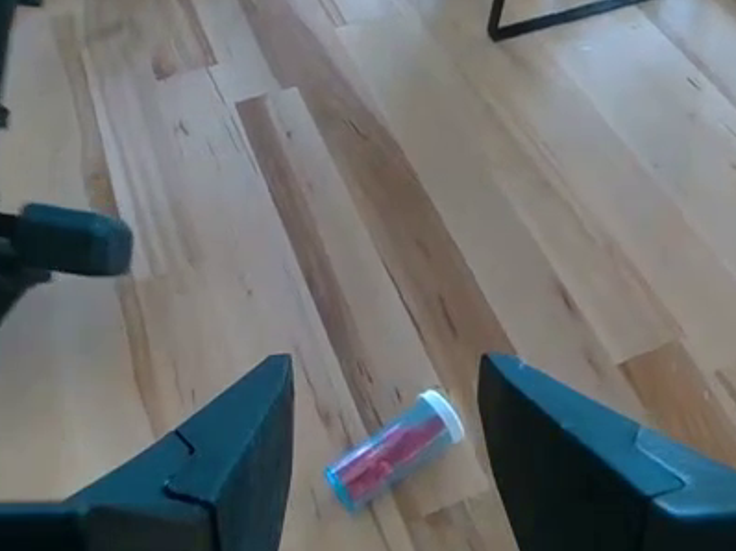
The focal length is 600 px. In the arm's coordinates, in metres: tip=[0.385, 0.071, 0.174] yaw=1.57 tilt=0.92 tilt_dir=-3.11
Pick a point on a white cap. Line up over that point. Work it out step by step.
White cap: pixel (431, 396)
Where the gripper would land: (380, 535)
Error right in the image ≈ 0.025 m
Error up in the image ≈ 0.056 m
Image right, in the arm's axes = (cos(yaw), sin(yaw)) = (cos(1.57), sin(1.57)) = (0.001, 1.000)
Image up, in the arm's axes = (-sin(yaw), cos(yaw)) = (-1.000, 0.001)
Move = error right × image right + error up × image up = 0.025 × (0.001, 1.000) + 0.056 × (-1.000, 0.001) = (-0.056, 0.025) m
Target = tip + move = (0.385, 0.071) + (-0.056, 0.025) = (0.329, 0.096) m
Distance to move = √((-0.056)² + 0.025²) = 0.061 m
Lined up to begin with (within 0.02 m)? 0.061 ≥ 0.02, so no
